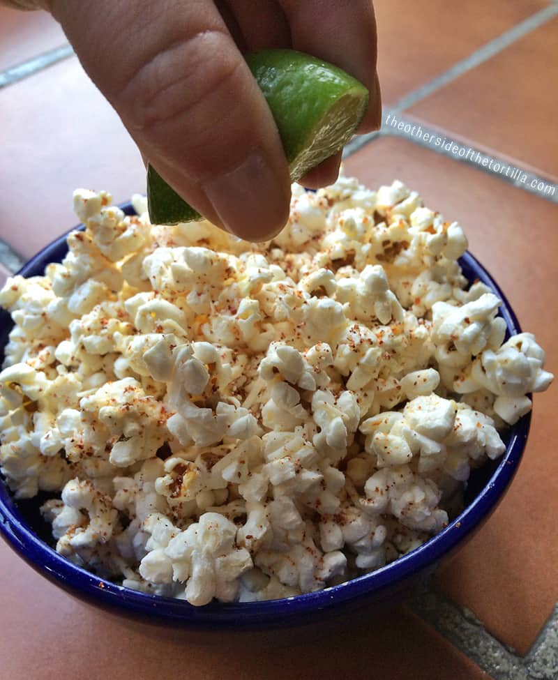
Judging from the image, the lime wedge is about 0.045 m long.
Width-wise, the lime wedge comes in at 0.024 m.
As far as I can tell, the lime wedge is 0.192 m from the camera.
